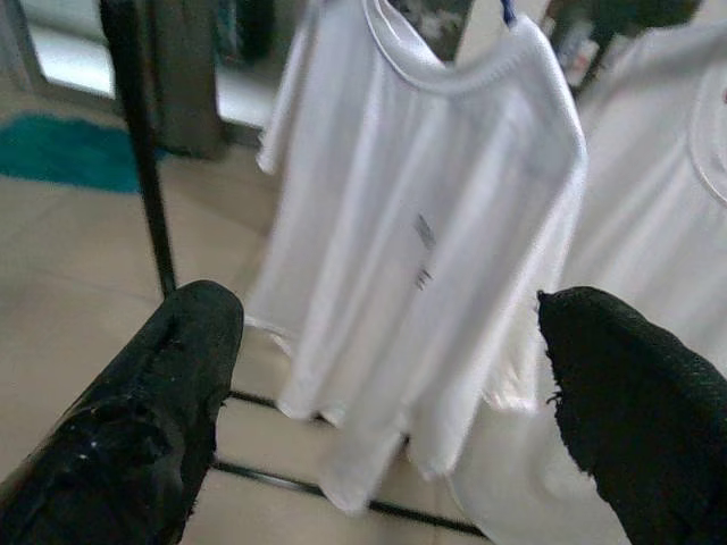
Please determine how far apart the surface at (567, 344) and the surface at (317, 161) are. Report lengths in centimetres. 44.5 cm
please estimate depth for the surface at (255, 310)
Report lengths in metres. 0.669 m
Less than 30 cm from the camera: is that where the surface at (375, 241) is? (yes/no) no
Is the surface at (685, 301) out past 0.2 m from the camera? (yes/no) yes
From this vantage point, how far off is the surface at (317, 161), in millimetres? 508 mm
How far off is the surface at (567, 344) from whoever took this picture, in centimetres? 9.4 cm
